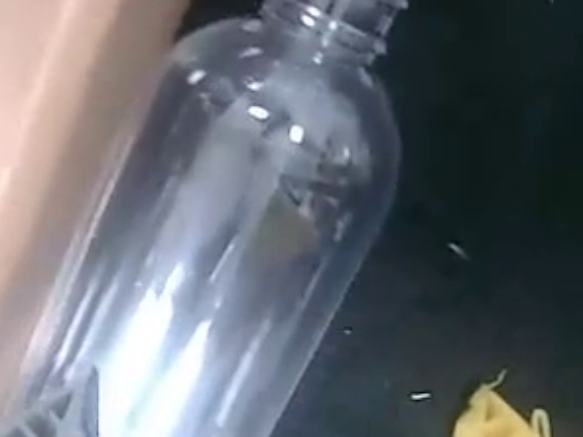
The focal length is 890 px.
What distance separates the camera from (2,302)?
0.117 meters

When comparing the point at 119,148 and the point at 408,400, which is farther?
the point at 408,400

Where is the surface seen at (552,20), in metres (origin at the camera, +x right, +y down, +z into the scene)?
(0.042, -0.032, 0.157)

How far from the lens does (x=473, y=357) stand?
0.167m

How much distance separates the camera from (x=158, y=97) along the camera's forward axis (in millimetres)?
134

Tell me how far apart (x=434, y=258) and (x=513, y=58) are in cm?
3.6

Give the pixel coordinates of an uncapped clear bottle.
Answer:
[237,235]

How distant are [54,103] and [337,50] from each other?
48 millimetres

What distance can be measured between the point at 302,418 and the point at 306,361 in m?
0.015

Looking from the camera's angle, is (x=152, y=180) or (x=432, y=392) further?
(x=432, y=392)

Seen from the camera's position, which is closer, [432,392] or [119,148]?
[119,148]

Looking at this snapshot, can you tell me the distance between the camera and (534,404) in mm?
168

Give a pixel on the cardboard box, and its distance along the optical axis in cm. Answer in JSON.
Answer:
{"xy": [107, 56], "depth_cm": 11.2}

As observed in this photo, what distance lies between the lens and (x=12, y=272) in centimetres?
11.5

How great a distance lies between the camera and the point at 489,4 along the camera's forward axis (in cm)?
15.7

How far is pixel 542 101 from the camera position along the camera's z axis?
0.159 m

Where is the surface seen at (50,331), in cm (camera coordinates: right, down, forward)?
(-3.9, 1.8, 14.0)

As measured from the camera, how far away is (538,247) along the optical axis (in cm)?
16.3

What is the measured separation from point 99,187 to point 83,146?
17 millimetres
